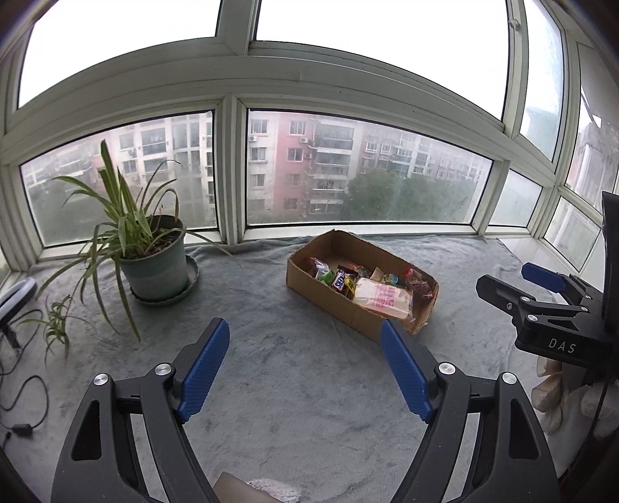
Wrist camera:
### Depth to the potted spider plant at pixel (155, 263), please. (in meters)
~0.319 meters

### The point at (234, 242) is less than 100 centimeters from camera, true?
yep

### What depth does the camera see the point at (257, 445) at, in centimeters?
~21.9 centimeters

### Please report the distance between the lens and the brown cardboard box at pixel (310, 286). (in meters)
~0.406 meters

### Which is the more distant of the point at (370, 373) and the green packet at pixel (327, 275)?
the green packet at pixel (327, 275)

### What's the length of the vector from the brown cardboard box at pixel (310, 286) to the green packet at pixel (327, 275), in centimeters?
~4.1 centimeters

